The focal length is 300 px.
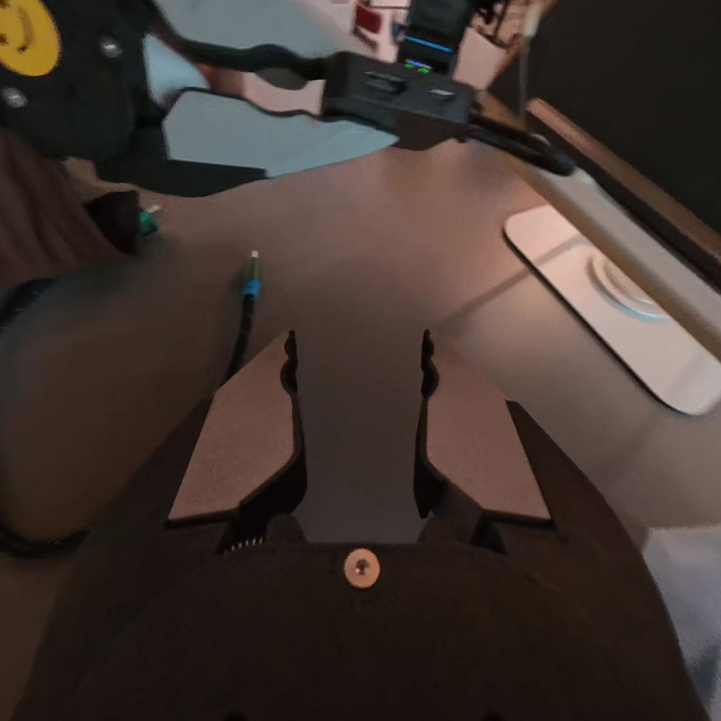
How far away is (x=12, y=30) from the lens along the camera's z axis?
0.107 meters

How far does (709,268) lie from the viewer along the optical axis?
0.509 feet

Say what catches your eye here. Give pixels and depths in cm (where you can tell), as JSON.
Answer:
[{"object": "white base plate", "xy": [608, 304], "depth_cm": 27.1}, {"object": "blue band", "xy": [249, 282]}, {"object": "thin black lead", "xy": [519, 146], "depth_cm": 13.1}, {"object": "brown table", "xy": [370, 242], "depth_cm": 26.9}]

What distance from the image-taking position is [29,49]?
11.0cm

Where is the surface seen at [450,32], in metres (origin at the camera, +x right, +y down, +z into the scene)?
(0.110, -0.400, 0.369)

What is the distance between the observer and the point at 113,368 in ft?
0.609

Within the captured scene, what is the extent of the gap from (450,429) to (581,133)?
218mm

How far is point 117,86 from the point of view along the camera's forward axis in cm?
11.7

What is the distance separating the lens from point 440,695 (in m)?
0.038

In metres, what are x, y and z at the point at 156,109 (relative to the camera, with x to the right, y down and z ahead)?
(-0.086, -0.106, 0.128)

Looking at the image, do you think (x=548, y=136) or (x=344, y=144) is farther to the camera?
(x=548, y=136)

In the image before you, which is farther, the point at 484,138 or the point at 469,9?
the point at 469,9

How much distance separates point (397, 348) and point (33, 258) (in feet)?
0.773

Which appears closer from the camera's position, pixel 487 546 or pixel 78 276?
pixel 487 546

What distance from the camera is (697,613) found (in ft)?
0.466

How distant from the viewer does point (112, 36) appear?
0.112 meters

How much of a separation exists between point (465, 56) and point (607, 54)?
1.446ft

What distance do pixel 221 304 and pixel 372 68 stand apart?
164 mm
